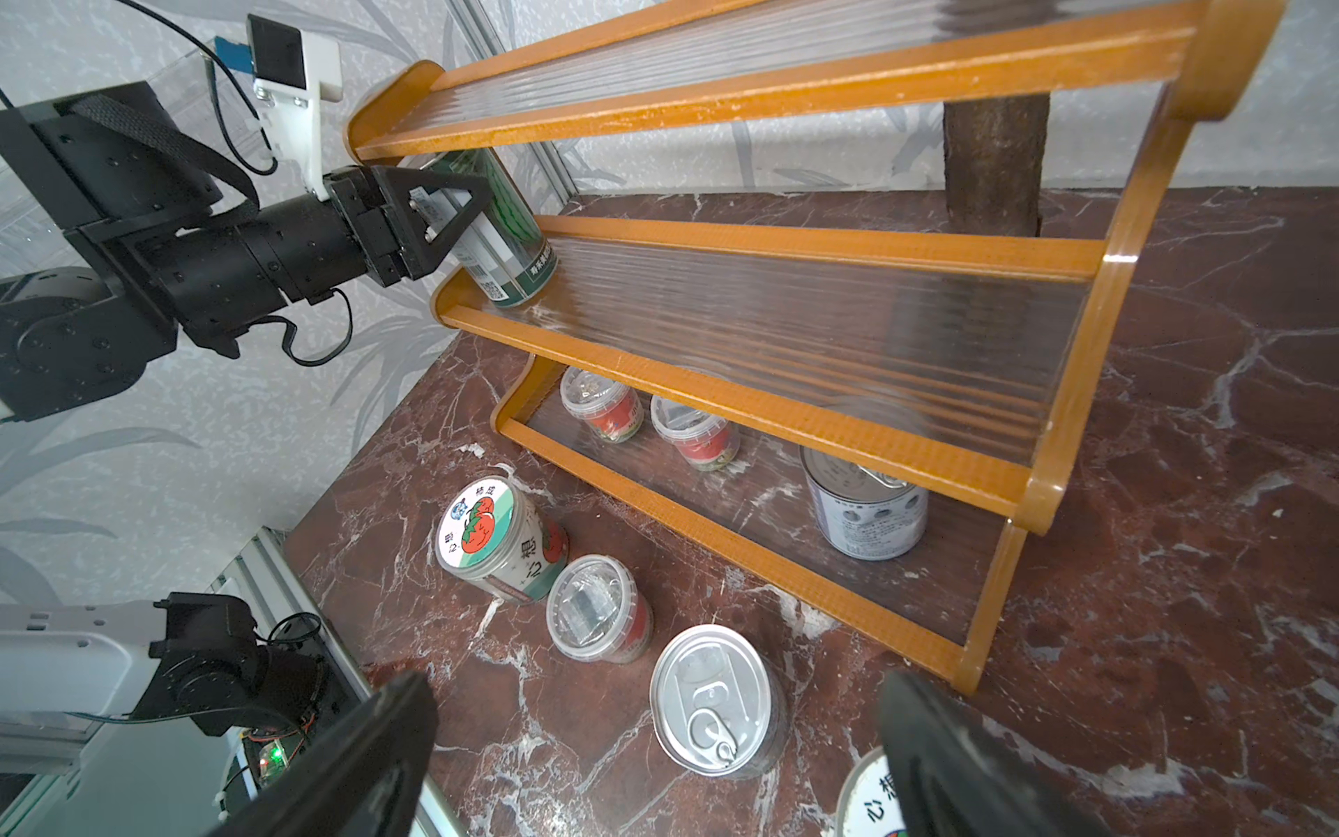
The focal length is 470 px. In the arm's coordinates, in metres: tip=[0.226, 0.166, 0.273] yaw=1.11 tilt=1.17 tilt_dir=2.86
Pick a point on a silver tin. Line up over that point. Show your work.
Silver tin: at (718, 702)
Going straight down, the gripper lands at: (826, 778)
Offset right in the picture ≈ -0.049 m
Offset up in the picture ≈ 0.033 m
Picture right, in the arm's axes = (cos(yaw), sin(yaw)) = (cos(1.11), sin(1.11)) = (0.445, 0.896)
Picture up, in the arm's axes = (-sin(yaw), cos(yaw)) = (-0.896, 0.445)
Move = offset right × picture right + offset up × picture up = -0.049 × (0.445, 0.896) + 0.033 × (-0.896, 0.445) = (-0.051, -0.029) m
Goal = tip + move = (0.226, 0.166) + (-0.051, -0.029) = (0.175, 0.137) m
Distance to move = √((-0.051)² + (-0.029)²) = 0.059 m
Lined up before moving (within 0.02 m)? 0.059 ≥ 0.02, so no
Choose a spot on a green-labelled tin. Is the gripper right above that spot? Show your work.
Green-labelled tin: at (504, 251)
Going straight down, the gripper lands at: (826, 778)
Offset right in the picture ≈ -0.165 m
Offset up in the picture ≈ 0.326 m
Picture right, in the arm's axes = (cos(yaw), sin(yaw)) = (cos(1.11), sin(1.11)) = (0.445, 0.896)
Picture up, in the arm's axes = (-sin(yaw), cos(yaw)) = (-0.896, 0.445)
Move = offset right × picture right + offset up × picture up = -0.165 × (0.445, 0.896) + 0.326 × (-0.896, 0.445) = (-0.366, -0.003) m
Goal = tip + move = (0.226, 0.166) + (-0.366, -0.003) = (-0.140, 0.163) m
Distance to move = √((-0.366)² + (-0.003)²) = 0.366 m
Lined up (within 0.02 m)? 0.366 ≥ 0.02, so no
